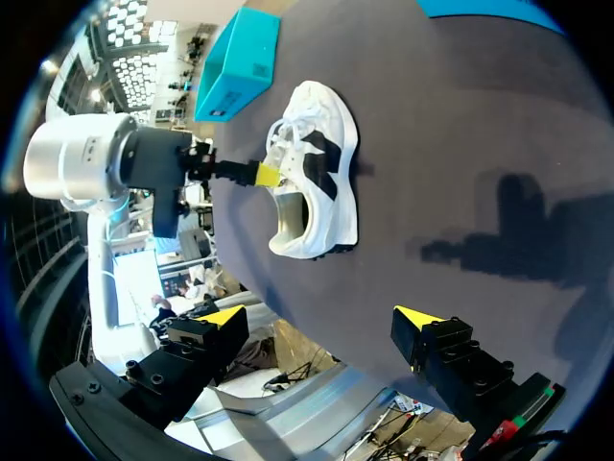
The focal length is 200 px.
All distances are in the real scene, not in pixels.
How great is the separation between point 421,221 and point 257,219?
0.434 m

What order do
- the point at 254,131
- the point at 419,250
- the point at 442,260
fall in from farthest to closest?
the point at 254,131, the point at 419,250, the point at 442,260

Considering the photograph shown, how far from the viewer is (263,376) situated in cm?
246.5

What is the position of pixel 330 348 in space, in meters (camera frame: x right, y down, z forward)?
(0.022, 0.253, 0.406)

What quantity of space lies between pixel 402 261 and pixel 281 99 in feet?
1.404

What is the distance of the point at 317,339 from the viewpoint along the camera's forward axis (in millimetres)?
435

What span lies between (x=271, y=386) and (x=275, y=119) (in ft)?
7.212

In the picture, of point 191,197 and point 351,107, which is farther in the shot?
point 191,197

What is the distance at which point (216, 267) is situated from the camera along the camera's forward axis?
154.65 inches

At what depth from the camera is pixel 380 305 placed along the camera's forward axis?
0.296m

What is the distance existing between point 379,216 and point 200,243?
291.2 centimetres

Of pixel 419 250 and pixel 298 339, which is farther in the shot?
pixel 298 339

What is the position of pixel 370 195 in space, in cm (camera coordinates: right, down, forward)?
(7.2, -5.8, 27.9)

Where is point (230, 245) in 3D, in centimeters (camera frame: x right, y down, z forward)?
(-36.2, 3.7, 75.6)

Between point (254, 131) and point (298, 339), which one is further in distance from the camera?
point (298, 339)

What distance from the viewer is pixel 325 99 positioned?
245 mm

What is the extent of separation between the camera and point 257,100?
1.518ft

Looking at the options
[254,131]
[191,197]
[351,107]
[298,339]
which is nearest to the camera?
[351,107]

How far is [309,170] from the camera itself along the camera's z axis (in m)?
0.244

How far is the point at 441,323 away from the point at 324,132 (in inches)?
10.23

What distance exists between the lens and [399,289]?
10.55 inches

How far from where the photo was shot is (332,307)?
14.86 inches
